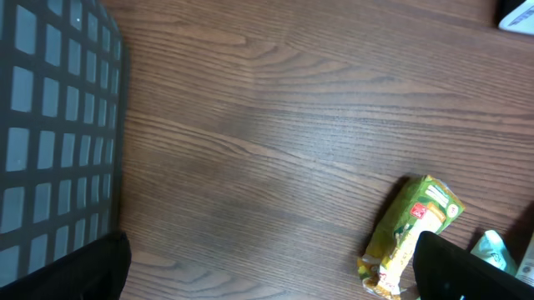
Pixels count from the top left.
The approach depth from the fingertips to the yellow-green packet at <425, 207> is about 15 centimeters.
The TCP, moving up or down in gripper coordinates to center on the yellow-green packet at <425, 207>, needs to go 10 centimeters down.
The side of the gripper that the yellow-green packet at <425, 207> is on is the right.
